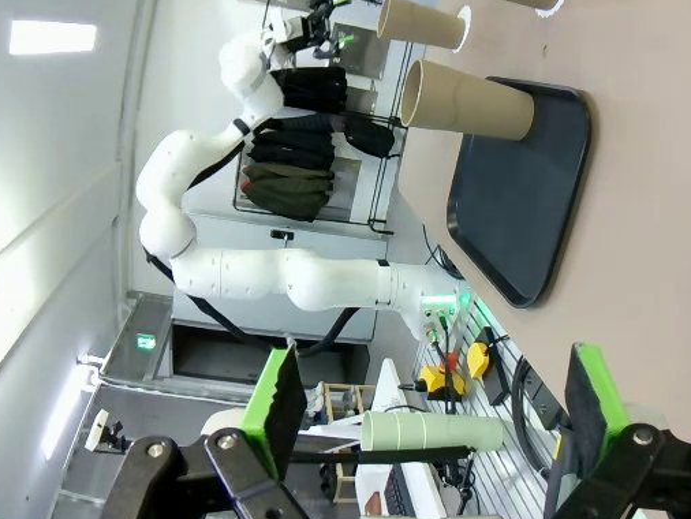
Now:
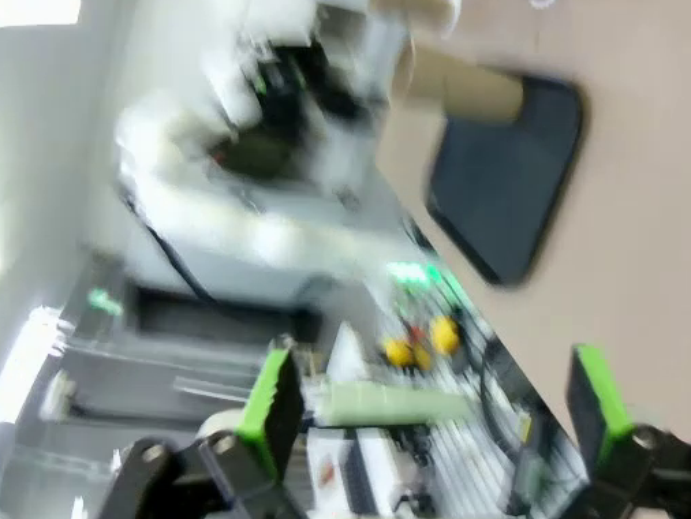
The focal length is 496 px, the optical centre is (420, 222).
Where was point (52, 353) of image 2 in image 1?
[86, 388]
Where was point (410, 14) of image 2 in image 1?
[420, 30]
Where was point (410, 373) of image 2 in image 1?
[446, 399]
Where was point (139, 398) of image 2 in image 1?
[178, 432]
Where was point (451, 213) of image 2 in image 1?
[472, 235]
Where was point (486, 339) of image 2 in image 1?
[516, 359]
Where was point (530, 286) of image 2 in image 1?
[551, 301]
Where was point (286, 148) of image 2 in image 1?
[312, 178]
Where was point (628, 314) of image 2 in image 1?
[650, 323]
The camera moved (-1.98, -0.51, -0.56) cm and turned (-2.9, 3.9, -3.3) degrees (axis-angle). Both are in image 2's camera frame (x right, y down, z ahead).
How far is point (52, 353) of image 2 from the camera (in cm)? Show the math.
Same point in image 1: (86, 388)
Lens distortion: too large to triangulate
Depth by eye ≈ 291.1 cm
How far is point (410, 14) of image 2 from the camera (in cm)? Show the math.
Same point in image 1: (420, 30)
Lens distortion: too large to triangulate
Depth by eye ≈ 87.5 cm
